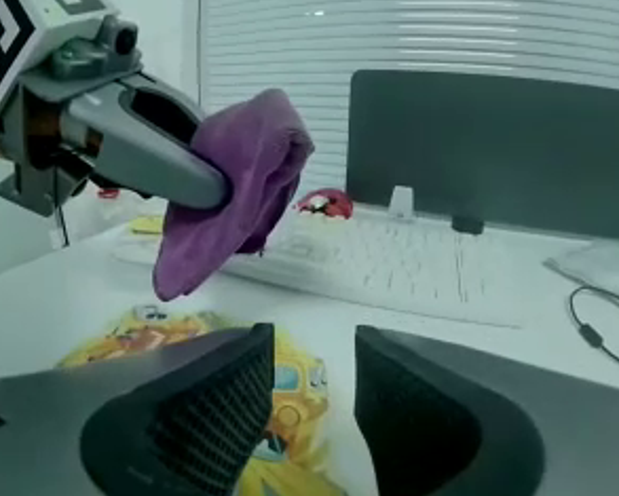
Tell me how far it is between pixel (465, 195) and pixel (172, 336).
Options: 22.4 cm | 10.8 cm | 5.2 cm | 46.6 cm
46.6 cm

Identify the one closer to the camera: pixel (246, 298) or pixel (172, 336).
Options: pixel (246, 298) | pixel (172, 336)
pixel (172, 336)

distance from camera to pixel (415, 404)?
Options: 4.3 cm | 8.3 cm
8.3 cm

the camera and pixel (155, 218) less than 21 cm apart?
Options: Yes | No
No

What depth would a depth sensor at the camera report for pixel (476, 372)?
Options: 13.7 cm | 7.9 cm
7.9 cm

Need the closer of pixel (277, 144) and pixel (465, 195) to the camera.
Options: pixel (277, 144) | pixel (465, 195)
pixel (277, 144)

